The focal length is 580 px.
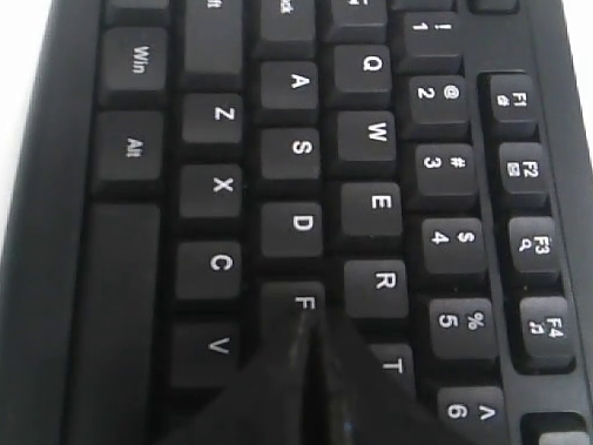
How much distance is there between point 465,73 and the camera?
0.505 ft

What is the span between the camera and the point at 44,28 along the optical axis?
0.171 meters

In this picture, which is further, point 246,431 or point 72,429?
point 72,429

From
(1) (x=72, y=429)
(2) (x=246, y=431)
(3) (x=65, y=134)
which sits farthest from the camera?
(3) (x=65, y=134)

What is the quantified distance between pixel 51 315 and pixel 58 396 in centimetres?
1.8

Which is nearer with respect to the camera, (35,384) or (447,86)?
(35,384)

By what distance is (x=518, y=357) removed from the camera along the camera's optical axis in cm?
13.1

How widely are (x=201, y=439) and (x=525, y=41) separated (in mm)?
137

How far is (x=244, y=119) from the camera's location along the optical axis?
5.76 inches

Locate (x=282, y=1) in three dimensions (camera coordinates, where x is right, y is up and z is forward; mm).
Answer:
(-4, 59, 155)

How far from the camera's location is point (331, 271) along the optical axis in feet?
0.444

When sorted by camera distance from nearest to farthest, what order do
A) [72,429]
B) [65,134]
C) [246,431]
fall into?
[246,431], [72,429], [65,134]

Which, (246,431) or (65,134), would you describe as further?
(65,134)

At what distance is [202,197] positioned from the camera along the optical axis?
5.42 inches

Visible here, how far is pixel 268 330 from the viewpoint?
5.08 inches

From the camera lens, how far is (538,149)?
0.474 ft

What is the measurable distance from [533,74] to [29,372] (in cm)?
14.3

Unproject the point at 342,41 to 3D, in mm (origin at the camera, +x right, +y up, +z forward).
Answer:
(12, 48, 154)

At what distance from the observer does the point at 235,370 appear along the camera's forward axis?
4.98 inches

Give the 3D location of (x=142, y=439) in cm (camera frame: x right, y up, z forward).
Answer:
(-3.2, -4.5, 12.2)

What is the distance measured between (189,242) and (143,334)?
2.3 cm
